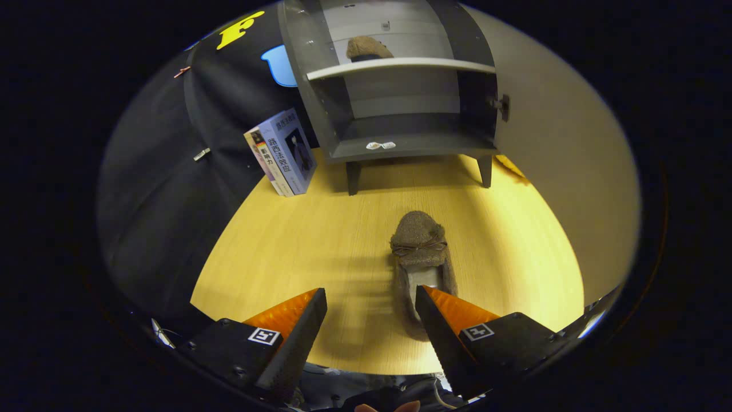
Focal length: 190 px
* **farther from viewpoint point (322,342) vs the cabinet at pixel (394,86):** The cabinet at pixel (394,86).
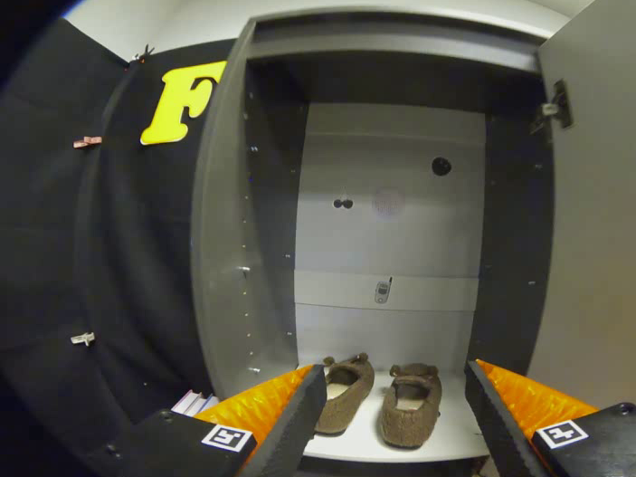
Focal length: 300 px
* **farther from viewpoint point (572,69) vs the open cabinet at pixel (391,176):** The open cabinet at pixel (391,176).
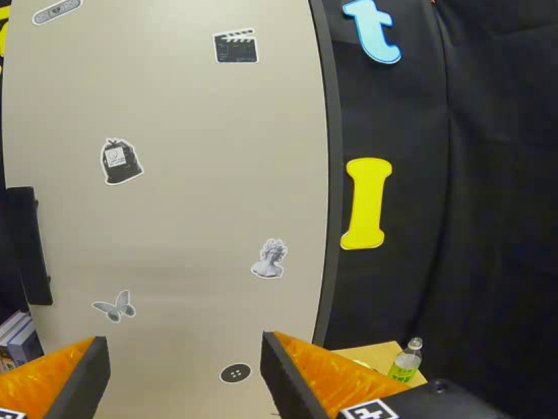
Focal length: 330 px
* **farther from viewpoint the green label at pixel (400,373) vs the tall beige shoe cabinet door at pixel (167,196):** The green label.
